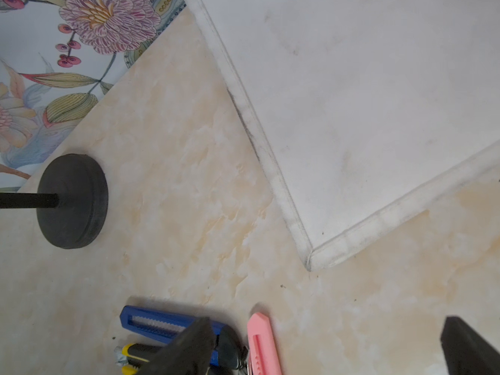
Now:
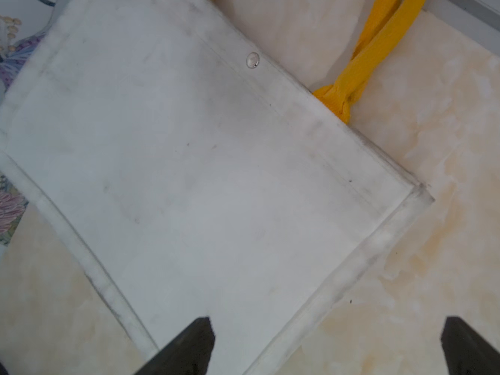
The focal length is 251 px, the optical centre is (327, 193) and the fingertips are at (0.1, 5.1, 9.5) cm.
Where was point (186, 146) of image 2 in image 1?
out of view
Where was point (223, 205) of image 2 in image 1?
[398, 53]
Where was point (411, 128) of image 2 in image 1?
out of view
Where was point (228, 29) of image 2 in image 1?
out of view
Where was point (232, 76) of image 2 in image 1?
out of view
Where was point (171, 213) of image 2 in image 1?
[334, 51]
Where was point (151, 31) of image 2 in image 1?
out of view
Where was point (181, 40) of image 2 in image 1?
out of view
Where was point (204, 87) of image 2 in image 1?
out of view
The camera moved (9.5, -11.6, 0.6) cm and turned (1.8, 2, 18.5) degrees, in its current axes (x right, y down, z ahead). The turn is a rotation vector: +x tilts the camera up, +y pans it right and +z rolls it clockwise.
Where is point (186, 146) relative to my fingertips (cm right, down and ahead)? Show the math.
Match in image 1: out of view, so can't triangulate
Depth by eye ≈ 21.0 cm
Right of the camera ≈ -11.7 cm
Down from the camera ≈ -3.7 cm
Offset = (right, down, depth) - fingertips = (-11.7, -3.7, 21.0) - (0.1, 5.1, 9.5) = (-11.8, -8.8, 11.5) cm
Is that point where the fingertips would close? no
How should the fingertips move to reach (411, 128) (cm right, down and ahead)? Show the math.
Match in image 1: out of view, so can't triangulate
Depth by eye ≈ 17.1 cm
Right of the camera ≈ 5.8 cm
Down from the camera ≈ -4.2 cm
Offset = (right, down, depth) - fingertips = (5.8, -4.2, 17.1) - (0.1, 5.1, 9.5) = (5.7, -9.3, 7.6) cm
Is that point where the fingertips would close? no
